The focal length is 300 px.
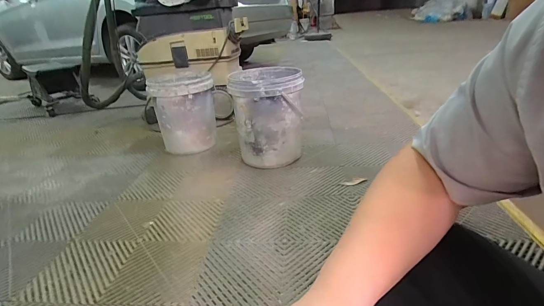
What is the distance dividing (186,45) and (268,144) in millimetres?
732

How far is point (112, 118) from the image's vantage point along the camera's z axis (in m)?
1.899

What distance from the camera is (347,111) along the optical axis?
62.69 inches

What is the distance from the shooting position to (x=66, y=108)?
2050mm

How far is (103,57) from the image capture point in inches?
94.10

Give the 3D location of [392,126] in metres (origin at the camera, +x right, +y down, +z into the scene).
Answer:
(0.564, -0.124, 1.384)

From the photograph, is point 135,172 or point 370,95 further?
point 370,95

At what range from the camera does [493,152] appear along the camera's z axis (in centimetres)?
26.8

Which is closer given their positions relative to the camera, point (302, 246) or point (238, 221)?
point (302, 246)

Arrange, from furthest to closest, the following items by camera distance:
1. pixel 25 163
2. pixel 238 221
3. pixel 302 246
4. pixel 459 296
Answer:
pixel 25 163 → pixel 238 221 → pixel 302 246 → pixel 459 296

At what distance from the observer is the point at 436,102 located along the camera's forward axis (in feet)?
5.424

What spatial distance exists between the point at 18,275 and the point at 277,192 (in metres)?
0.708

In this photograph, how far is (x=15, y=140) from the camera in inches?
66.01

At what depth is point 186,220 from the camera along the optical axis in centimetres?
89.1

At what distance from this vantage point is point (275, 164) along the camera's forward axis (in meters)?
1.136

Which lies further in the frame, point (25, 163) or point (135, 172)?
point (25, 163)

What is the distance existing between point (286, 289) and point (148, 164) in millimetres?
847

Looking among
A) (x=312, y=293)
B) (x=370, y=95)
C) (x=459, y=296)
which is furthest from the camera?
(x=370, y=95)

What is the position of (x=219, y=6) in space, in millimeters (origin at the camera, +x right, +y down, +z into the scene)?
(-234, -654, 1325)

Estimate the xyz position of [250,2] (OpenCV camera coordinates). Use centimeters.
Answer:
(-14.6, -101.4, 199.1)

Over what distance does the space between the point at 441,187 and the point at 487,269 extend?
0.151 metres

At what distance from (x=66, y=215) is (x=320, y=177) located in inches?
33.50

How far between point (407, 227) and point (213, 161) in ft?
3.368
